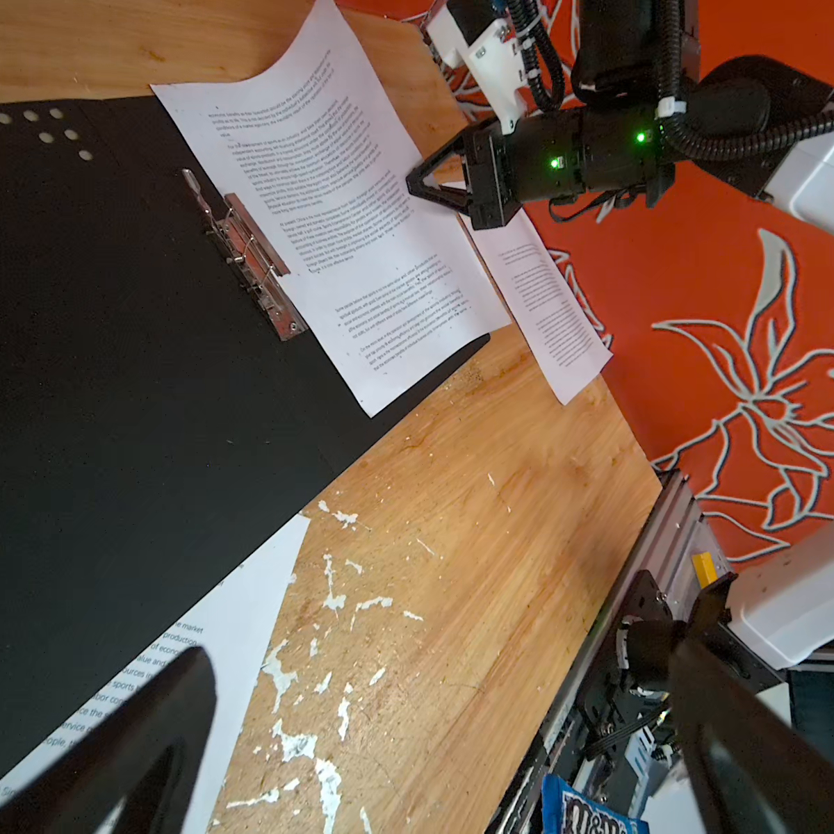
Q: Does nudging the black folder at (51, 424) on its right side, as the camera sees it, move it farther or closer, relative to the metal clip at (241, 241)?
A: farther
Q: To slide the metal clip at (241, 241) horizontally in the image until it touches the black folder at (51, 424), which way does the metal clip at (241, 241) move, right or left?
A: left
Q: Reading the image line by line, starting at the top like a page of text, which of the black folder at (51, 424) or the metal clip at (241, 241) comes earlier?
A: the metal clip
